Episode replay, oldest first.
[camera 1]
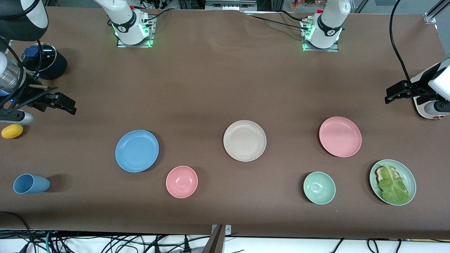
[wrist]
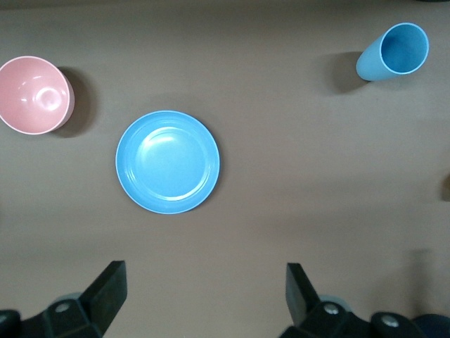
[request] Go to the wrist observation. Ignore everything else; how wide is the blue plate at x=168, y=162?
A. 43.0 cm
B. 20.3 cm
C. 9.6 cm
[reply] B.
